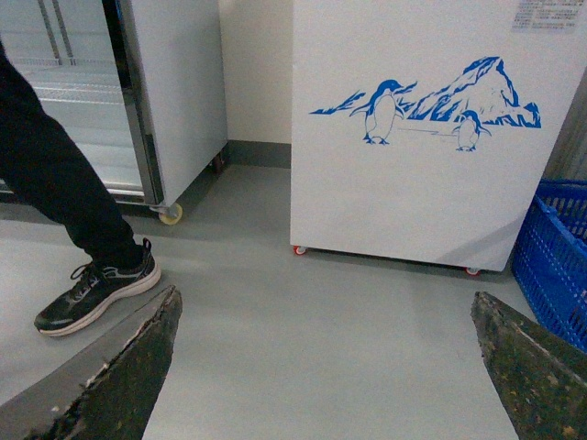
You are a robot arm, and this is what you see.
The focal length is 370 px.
(1) Does the spot at pixel (503, 280) fall at a range of less than 230 centimetres from the camera? Yes or no?
Solution: yes
(2) Does the camera see the spot at pixel (127, 80) from a shorter distance than the spot at pixel (508, 43)? Yes or no?
Solution: no
(3) The spot at pixel (391, 307) from the spot at pixel (127, 80), distance?
Solution: about 78.5 centimetres
(4) Could you check which is nearer to the camera, the spot at pixel (501, 166) or the spot at pixel (159, 357)?
Solution: the spot at pixel (159, 357)
